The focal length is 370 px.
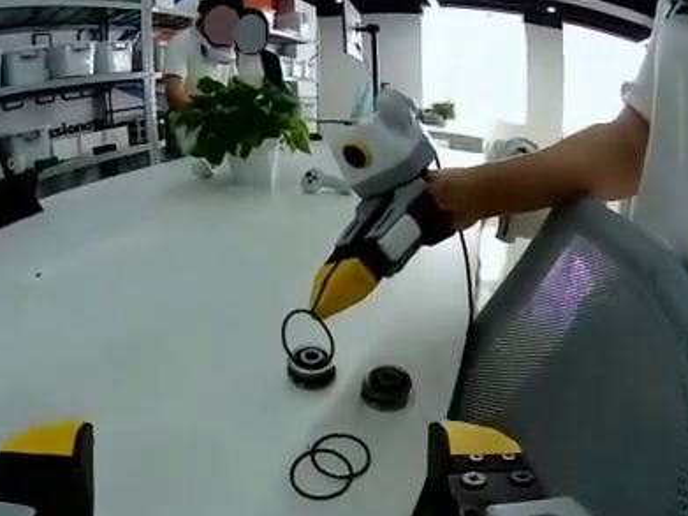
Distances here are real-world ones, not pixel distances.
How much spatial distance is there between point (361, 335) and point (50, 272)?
0.491 meters

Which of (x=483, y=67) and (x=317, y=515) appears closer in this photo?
(x=317, y=515)

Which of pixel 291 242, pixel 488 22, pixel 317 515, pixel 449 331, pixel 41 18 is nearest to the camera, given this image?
pixel 317 515

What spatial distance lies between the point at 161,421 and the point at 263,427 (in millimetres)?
84

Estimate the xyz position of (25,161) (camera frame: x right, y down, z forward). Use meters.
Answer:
(-1.913, -0.615, 1.603)

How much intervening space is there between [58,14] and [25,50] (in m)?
0.558

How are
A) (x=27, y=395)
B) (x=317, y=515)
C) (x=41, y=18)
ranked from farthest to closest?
(x=41, y=18) → (x=27, y=395) → (x=317, y=515)

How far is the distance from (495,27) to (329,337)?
6.028 metres

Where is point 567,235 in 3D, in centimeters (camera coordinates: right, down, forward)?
(22.7, -2.2, 32.5)

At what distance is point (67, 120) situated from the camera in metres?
2.157

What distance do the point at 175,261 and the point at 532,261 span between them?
0.487m

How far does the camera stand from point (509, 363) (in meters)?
0.305

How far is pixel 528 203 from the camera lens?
352mm

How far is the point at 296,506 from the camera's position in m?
0.203

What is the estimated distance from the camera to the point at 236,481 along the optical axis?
8.48 inches

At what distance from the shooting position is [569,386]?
22.4 cm

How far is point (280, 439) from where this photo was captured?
255 millimetres

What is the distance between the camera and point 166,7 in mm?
2194

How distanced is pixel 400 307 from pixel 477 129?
5.480 m

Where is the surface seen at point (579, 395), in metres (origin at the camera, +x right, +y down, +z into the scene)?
(0.170, 0.093, 0.210)

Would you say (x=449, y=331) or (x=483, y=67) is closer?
(x=449, y=331)

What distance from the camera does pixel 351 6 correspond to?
192.6 centimetres
